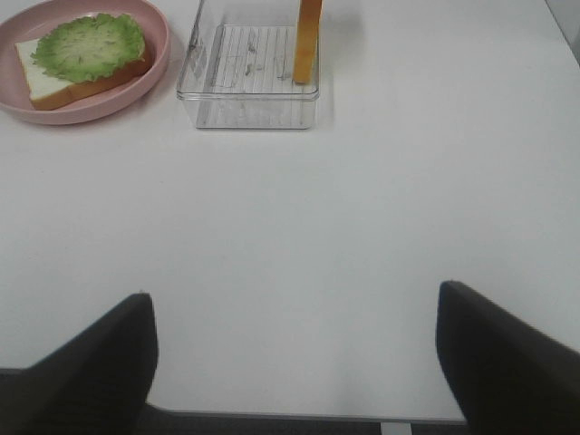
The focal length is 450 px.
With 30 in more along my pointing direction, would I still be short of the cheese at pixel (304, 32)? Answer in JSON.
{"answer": false}
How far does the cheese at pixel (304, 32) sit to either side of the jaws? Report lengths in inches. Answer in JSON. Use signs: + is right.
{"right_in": 0.8}
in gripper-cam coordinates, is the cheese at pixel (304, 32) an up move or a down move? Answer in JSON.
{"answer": "up"}
